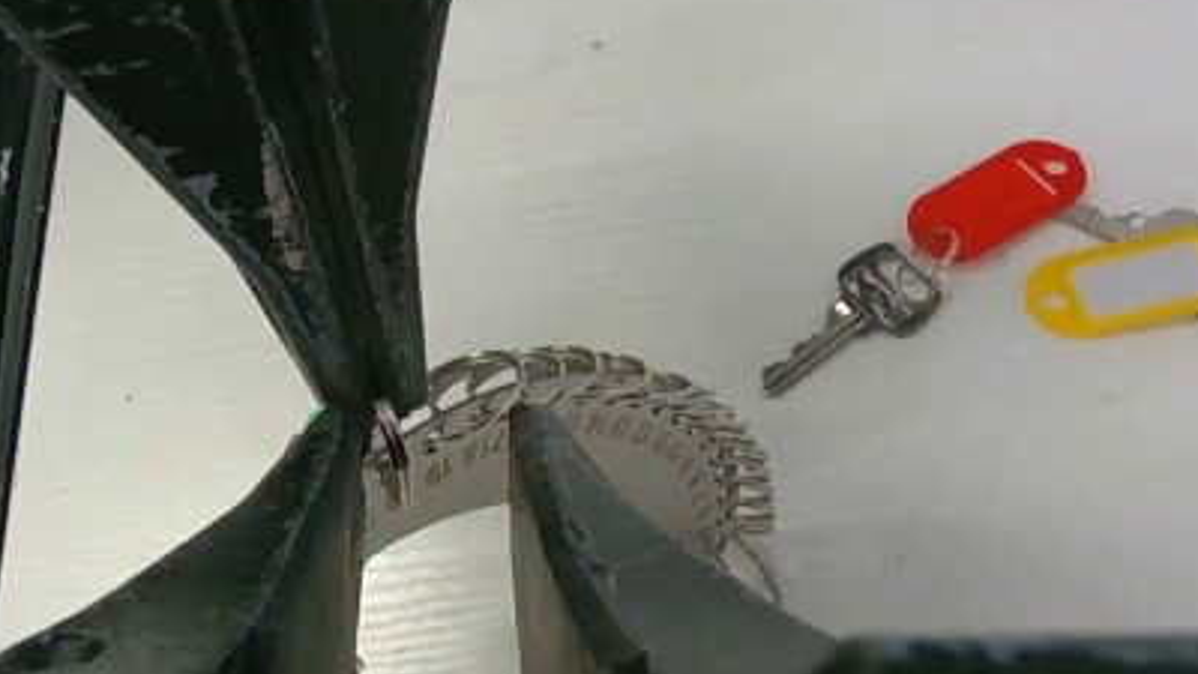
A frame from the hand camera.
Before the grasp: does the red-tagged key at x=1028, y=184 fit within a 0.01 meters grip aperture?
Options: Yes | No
No
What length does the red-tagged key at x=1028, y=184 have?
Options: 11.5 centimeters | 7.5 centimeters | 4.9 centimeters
4.9 centimeters
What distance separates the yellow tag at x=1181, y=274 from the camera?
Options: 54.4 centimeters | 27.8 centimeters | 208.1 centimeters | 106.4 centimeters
27.8 centimeters
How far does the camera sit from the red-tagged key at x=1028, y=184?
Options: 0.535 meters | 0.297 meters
0.297 meters
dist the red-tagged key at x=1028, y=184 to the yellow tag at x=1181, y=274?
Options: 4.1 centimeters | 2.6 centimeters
4.1 centimeters
